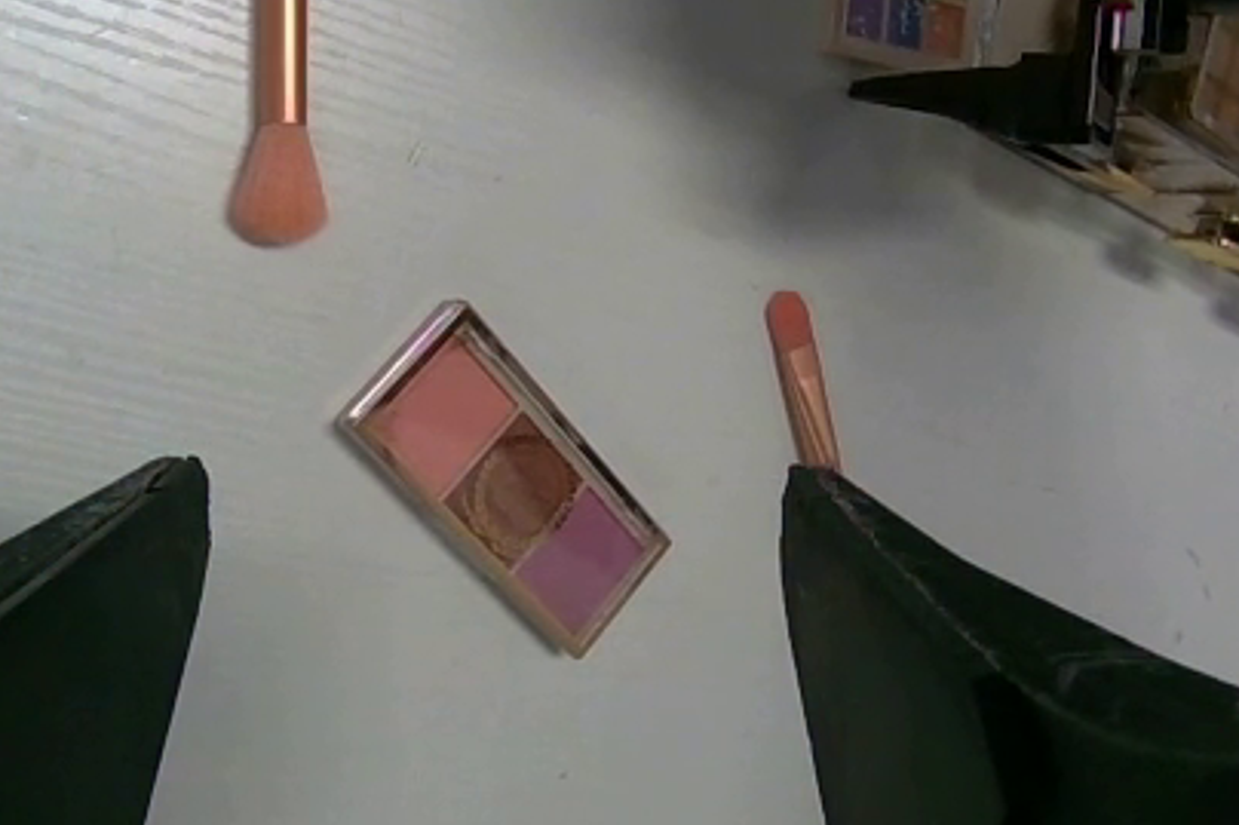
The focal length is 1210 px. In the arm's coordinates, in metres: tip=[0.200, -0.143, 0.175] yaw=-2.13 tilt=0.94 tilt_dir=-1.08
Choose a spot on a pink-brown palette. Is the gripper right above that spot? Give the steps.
Pink-brown palette: at (464, 430)
Where the gripper would land: (128, 362)
Gap right in the image ≈ 0.087 m
Gap up in the image ≈ -0.024 m
Image right, in the arm's axes = (cos(yaw), sin(yaw)) = (cos(-2.13), sin(-2.13)) = (-0.531, -0.848)
Image up, in the arm's axes = (-sin(yaw), cos(yaw)) = (0.848, -0.531)
Move = gap right * image right + gap up * image up = 0.087 * (-0.531, -0.848) + (-0.024) * (0.848, -0.531) = (-0.067, -0.061) m
Target = tip + move = (0.200, -0.143) + (-0.067, -0.061) = (0.133, -0.204) m
Length of the move = sqrt((-0.067)^2 + (-0.061)^2) = 0.091 m
Lined up (within 0.02 m)? 0.091 >= 0.02, so no
